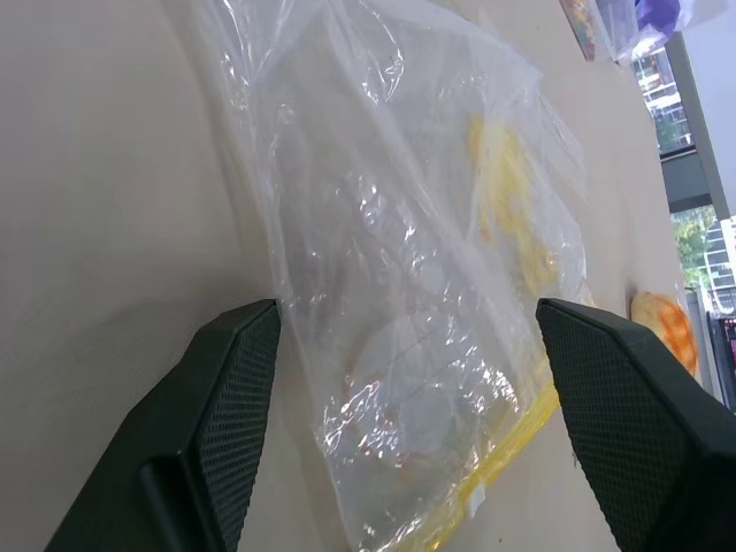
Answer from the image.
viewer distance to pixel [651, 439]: 6.4 centimeters
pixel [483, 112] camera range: 18.3 centimeters
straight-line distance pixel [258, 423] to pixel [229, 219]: 4.6 centimeters
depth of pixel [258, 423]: 8.0 centimeters
